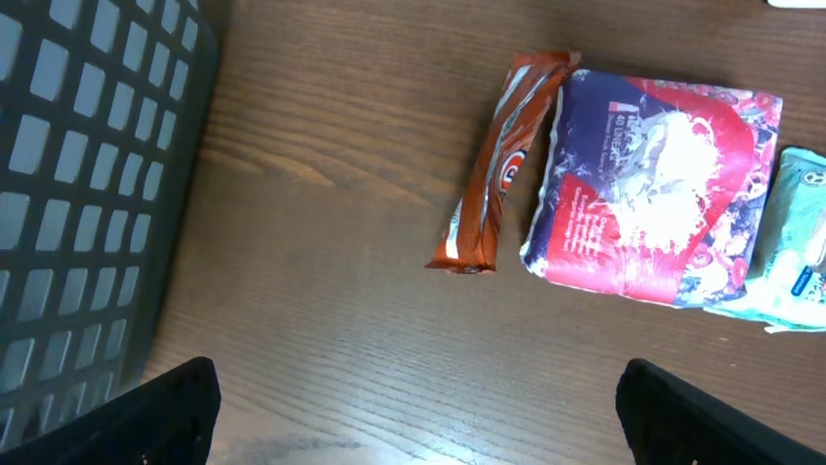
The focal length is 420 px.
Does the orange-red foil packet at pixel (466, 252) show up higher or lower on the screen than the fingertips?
higher
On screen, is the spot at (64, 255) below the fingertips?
no
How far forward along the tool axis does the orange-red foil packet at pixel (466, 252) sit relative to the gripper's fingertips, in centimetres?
16.5
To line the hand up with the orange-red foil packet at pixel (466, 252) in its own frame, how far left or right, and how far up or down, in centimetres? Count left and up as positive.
(-3.2, -5.7)
